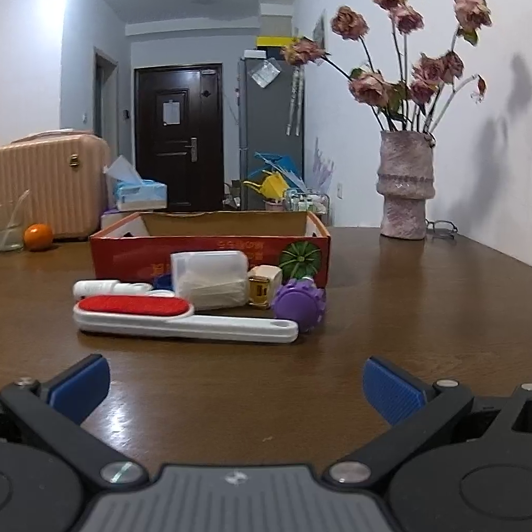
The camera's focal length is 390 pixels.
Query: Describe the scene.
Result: An open gripper with blue pads faces a brown wooden table holding a red cardboard box, a red and white brush, a clear plastic container and other small items. A vase of dried pink flowers stands on the right, and a pink suitcase is on the left. A dark door and a grey fridge are in the background.
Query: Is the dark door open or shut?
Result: The dark door is shut.
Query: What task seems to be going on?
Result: The gripper seems to be about to pick up small items on the table, perhaps to sort them or put them in the box.
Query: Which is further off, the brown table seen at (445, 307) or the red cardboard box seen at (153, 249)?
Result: The red cardboard box
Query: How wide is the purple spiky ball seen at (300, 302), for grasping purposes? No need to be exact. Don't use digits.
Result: Five centimetres
